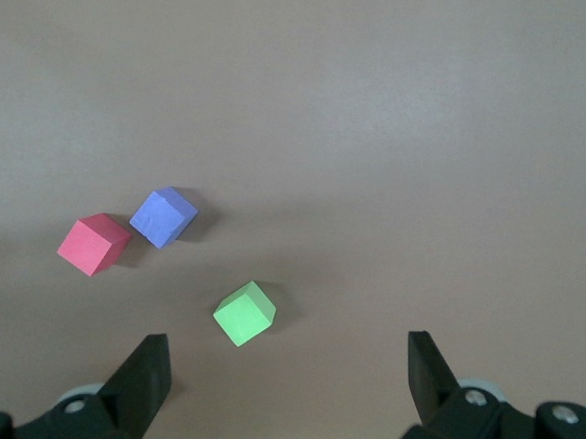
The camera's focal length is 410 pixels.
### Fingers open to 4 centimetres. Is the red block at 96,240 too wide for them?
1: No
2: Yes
2: Yes

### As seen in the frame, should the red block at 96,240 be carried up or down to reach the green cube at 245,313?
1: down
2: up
1: down

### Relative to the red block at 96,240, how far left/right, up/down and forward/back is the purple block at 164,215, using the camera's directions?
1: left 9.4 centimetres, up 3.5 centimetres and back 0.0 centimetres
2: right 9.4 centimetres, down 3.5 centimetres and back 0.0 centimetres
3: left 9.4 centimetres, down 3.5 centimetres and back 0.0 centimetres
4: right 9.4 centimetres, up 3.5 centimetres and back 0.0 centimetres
4: right 9.4 centimetres, up 3.5 centimetres and back 0.0 centimetres

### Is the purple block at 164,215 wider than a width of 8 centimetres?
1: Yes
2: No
2: No

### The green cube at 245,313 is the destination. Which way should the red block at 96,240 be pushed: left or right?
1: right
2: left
1: right

